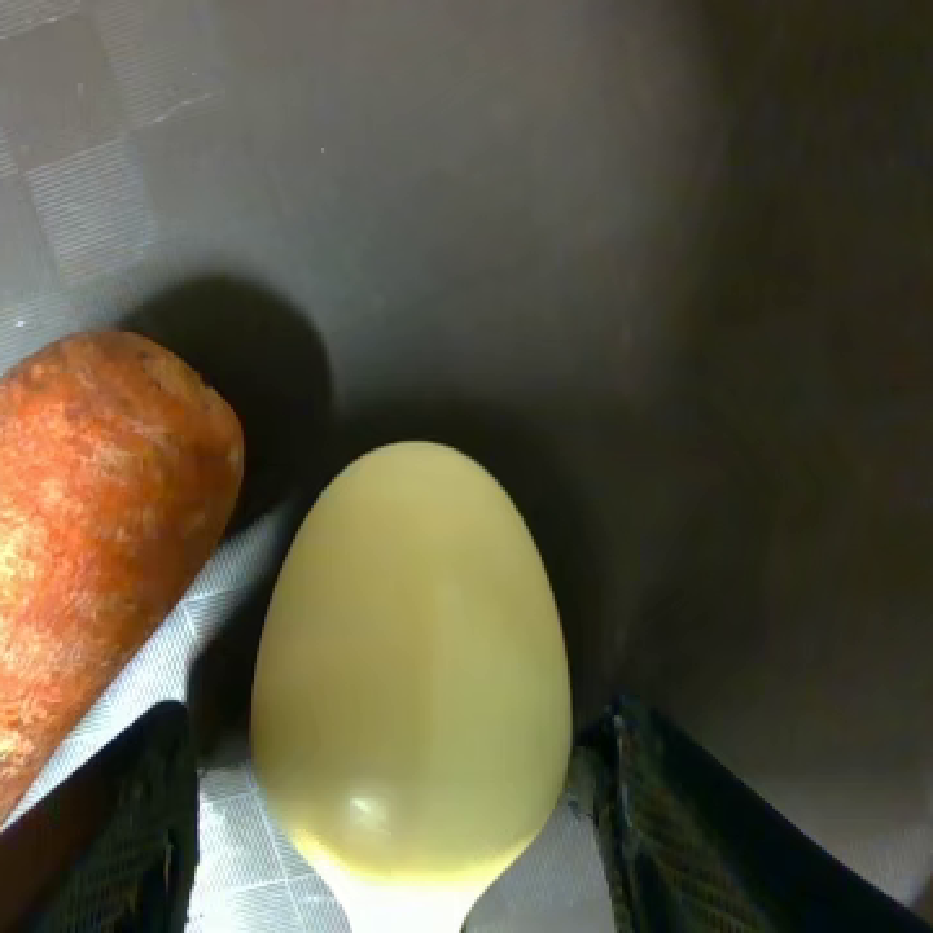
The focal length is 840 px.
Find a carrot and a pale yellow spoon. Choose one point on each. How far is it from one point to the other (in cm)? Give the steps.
Carrot: pixel (55, 529), depth ≈ 6.8 cm
Pale yellow spoon: pixel (410, 677), depth ≈ 8.6 cm
Gap across the image ≈ 3.4 cm
Depth gap = 8.6 - 6.8 = 1.8 cm
Total distance = √(gap across the image² + depth gap²) = √(3.4² + 1.8²) = 3.8 cm
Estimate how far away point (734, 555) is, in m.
0.09
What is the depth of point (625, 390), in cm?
8.9
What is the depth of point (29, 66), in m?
0.09
